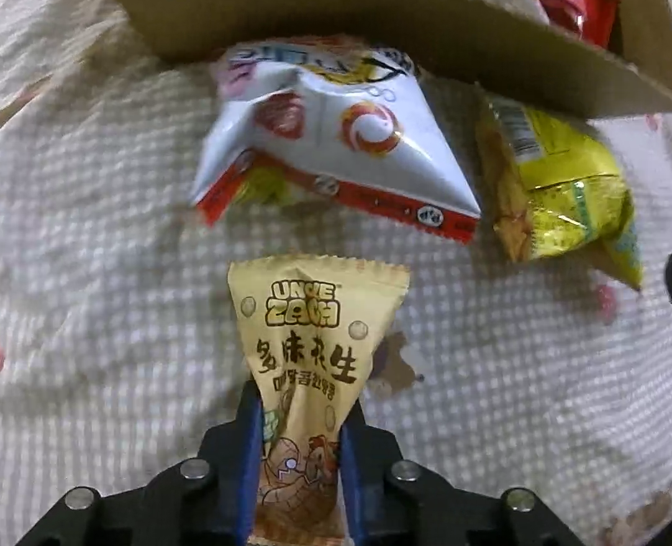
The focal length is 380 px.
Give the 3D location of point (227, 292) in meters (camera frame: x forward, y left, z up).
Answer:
(0.137, 0.040, -0.007)

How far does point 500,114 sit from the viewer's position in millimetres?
153

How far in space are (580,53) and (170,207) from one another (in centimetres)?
18.1

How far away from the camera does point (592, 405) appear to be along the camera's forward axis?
0.16 metres

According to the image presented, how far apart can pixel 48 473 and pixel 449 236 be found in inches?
6.95

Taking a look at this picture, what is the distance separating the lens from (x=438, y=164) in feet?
0.33

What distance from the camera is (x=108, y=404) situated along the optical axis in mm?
120

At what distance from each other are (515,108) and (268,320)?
145mm

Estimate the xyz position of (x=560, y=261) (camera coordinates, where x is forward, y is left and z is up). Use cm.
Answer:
(17.3, -11.6, 0.8)

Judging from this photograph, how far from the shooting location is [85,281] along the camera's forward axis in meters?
0.12

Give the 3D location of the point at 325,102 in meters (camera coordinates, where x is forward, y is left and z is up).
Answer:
(0.095, 0.002, 0.046)

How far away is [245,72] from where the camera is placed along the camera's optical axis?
104 millimetres

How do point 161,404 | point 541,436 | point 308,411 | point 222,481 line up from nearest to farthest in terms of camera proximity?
point 222,481, point 308,411, point 161,404, point 541,436

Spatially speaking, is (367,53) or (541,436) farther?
(541,436)

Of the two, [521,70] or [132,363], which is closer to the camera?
[132,363]

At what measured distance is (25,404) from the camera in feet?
0.37

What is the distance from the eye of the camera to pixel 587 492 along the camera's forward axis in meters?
0.14

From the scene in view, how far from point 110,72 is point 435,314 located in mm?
186

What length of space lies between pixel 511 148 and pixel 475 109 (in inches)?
1.62

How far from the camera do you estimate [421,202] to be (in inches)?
4.25

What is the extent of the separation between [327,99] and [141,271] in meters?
0.09

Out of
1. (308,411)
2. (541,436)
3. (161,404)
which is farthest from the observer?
(541,436)

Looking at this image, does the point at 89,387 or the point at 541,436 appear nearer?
the point at 89,387
